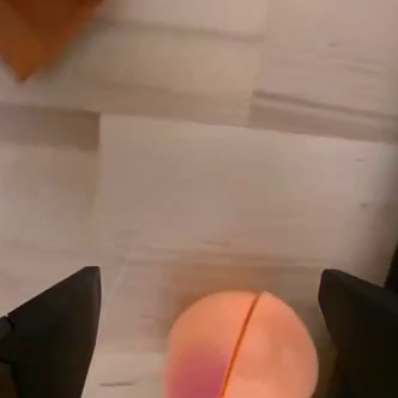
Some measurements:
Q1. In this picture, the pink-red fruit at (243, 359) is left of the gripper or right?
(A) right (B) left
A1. A

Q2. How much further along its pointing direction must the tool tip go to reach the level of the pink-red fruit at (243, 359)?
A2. 8 millimetres.

